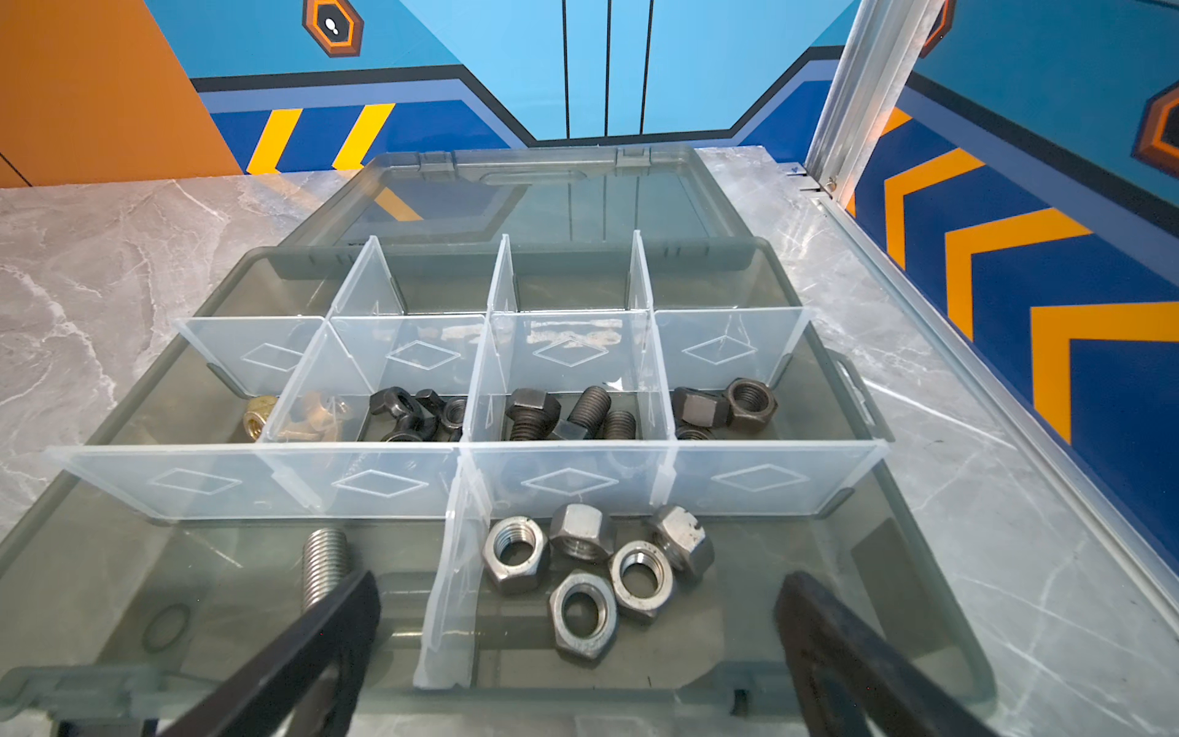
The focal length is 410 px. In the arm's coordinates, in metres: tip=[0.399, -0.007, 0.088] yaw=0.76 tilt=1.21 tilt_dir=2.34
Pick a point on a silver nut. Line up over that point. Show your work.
Silver nut: pixel (513, 579)
Where the gripper would land: (577, 655)
Error right in the image ≈ -0.024 m
Error up in the image ≈ 0.021 m
Image right, in the arm's axes = (cos(yaw), sin(yaw)) = (cos(0.76), sin(0.76)) = (0.725, 0.689)
Image up, in the arm's axes = (-sin(yaw), cos(yaw)) = (-0.689, 0.725)
Move = error right × image right + error up × image up = -0.024 × (0.725, 0.689) + 0.021 × (-0.689, 0.725) = (-0.032, -0.001) m
New position = tip + move = (0.399, -0.007) + (-0.032, -0.001) = (0.367, -0.008) m
Distance to move = √((-0.032)² + (-0.001)²) = 0.032 m
Lined up to begin with (within 0.02 m)? 0.032 ≥ 0.02, so no
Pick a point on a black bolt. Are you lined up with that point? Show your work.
Black bolt: pixel (591, 408)
Where the gripper would land: (577, 655)
Error right in the image ≈ 0.008 m
Error up in the image ≈ 0.092 m
Image right, in the arm's axes = (cos(yaw), sin(yaw)) = (cos(0.76), sin(0.76)) = (0.725, 0.689)
Image up, in the arm's axes = (-sin(yaw), cos(yaw)) = (-0.689, 0.725)
Move = error right × image right + error up × image up = 0.008 × (0.725, 0.689) + 0.092 × (-0.689, 0.725) = (-0.058, 0.072) m
New position = tip + move = (0.399, -0.007) + (-0.058, 0.072) = (0.341, 0.065) m
Distance to move = √((-0.058)² + 0.072²) = 0.092 m
Lined up (within 0.02 m)? 0.092 ≥ 0.02, so no
